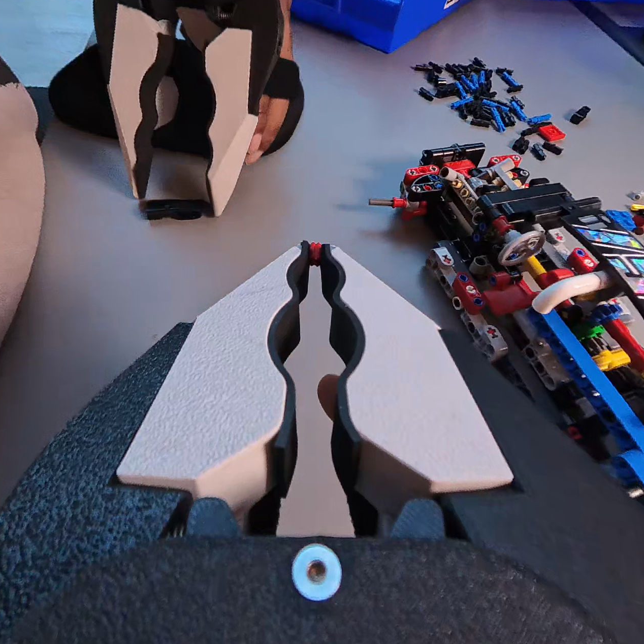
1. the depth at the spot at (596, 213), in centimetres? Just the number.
18.6
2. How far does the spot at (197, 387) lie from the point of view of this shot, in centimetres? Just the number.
8.1
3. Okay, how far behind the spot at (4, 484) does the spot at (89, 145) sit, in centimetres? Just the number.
10.9
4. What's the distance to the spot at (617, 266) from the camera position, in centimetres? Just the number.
16.7
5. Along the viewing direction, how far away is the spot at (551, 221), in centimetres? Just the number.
19.3
